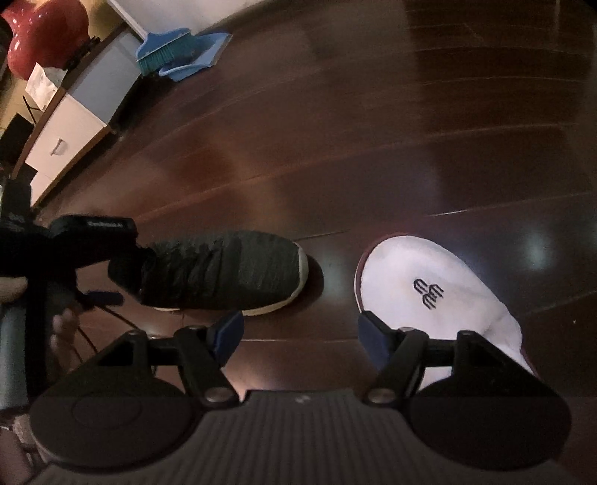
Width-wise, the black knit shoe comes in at 0.08m.
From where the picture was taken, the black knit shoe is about 0.29m away.
